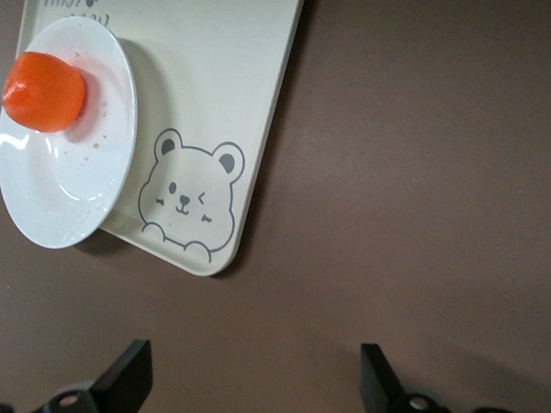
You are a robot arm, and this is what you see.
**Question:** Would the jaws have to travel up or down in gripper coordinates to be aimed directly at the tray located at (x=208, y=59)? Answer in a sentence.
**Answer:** In the gripper's frame, pointing straight at the tray located at (x=208, y=59) requires the gripper to move up.

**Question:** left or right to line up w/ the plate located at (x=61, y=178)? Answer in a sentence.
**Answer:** In the photo, the plate located at (x=61, y=178) is found to the left of the gripper.

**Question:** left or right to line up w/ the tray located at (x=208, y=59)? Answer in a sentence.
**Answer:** In the photo, the tray located at (x=208, y=59) is found to the left of the gripper.

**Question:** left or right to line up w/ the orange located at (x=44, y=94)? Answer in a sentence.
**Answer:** In the photo, the orange located at (x=44, y=94) is found to the left of the gripper.

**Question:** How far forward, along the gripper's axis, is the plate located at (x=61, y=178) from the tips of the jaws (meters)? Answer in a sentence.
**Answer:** The forward distance from the fingertips along the approach axis to the plate located at (x=61, y=178) is 0.234 m.

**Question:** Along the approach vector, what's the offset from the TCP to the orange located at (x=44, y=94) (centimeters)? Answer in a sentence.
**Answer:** To be level with the orange located at (x=44, y=94), the gripper must still advance 18.9 cm.

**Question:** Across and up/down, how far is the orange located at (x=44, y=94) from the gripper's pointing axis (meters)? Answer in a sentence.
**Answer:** The in-plane displacement from the gripper axis to the orange located at (x=44, y=94) amounts to 0.211 m to the left and 0.159 m up.

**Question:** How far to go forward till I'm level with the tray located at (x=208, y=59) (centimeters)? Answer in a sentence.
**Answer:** In the pointing direction, the distance still to close between the jaws and the tray located at (x=208, y=59) is 16.5 cm.

